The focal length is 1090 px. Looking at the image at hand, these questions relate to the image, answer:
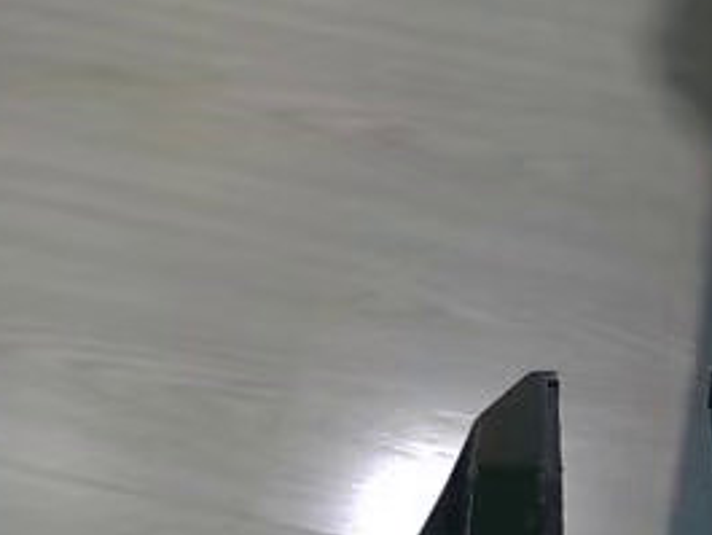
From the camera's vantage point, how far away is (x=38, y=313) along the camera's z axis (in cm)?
87.7

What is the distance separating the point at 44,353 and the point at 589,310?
41.3 cm

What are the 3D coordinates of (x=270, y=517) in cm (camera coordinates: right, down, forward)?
(-5.9, 17.8, 79.5)

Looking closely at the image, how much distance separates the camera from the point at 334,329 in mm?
844

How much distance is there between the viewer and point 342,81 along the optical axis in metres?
0.925

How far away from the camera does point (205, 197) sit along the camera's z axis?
897 millimetres

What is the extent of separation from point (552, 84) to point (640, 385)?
0.886 feet

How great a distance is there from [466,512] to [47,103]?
909mm

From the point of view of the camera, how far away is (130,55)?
95.4cm

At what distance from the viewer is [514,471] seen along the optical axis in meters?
0.085

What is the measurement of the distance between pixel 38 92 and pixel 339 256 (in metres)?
0.292

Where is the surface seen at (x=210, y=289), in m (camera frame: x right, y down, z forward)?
(-0.108, 0.017, 0.868)

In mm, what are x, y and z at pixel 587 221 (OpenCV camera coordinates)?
(183, -36, 849)

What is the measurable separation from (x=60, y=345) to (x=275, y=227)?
0.599 feet

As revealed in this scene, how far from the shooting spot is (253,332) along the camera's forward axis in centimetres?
85.1

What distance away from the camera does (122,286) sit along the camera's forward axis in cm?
87.7

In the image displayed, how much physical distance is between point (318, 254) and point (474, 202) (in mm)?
129

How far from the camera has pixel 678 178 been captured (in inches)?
33.55
